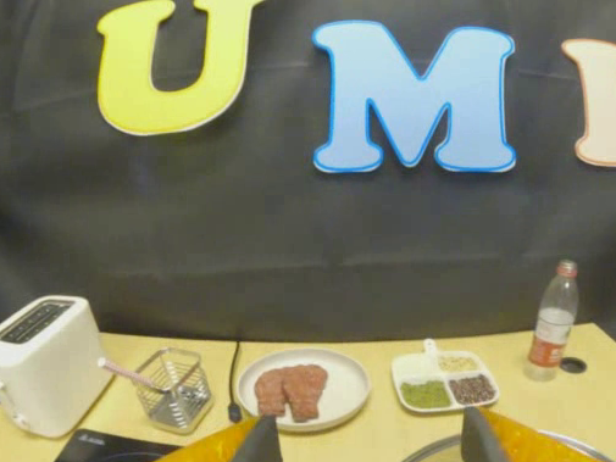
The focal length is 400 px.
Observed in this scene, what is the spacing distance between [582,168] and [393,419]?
64.8cm

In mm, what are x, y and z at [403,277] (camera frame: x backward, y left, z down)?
(-715, -179, 99)

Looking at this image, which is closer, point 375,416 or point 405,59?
point 375,416

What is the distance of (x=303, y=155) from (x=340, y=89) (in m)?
0.146

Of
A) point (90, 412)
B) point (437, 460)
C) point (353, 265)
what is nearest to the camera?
point (437, 460)

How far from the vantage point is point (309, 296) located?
73.6 centimetres

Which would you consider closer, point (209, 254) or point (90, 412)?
point (90, 412)

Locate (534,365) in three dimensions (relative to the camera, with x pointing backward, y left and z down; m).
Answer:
(-0.539, -0.377, 0.256)

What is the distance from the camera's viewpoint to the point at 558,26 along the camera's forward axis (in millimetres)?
574

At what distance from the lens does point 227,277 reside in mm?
731

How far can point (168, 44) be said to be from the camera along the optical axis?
628mm

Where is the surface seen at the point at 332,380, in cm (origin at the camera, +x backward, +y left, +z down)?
(-60.4, -3.5, 28.2)

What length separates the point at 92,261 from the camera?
2.397 feet

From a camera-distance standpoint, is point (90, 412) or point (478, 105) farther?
point (478, 105)

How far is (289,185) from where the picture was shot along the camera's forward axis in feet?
2.229

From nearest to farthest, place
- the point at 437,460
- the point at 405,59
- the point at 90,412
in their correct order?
the point at 437,460 < the point at 90,412 < the point at 405,59

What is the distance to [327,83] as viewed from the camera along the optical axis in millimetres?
630

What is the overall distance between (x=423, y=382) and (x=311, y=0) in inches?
30.79

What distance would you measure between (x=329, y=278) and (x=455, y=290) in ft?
0.815

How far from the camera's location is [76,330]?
52.3 centimetres

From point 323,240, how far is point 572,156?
53.3cm

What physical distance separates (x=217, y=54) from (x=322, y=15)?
0.664 feet

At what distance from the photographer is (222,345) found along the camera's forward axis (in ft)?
2.452
